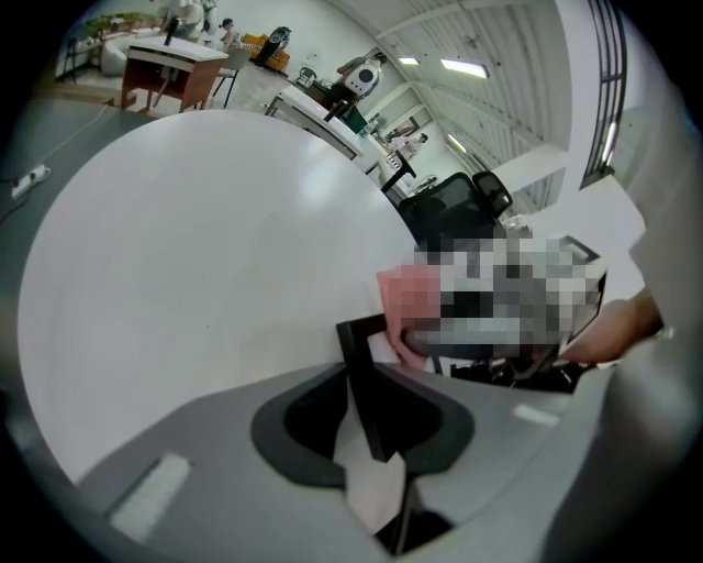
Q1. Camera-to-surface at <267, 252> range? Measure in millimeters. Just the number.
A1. 102

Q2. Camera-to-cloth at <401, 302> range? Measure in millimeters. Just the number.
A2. 131

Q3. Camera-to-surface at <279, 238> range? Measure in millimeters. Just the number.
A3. 113

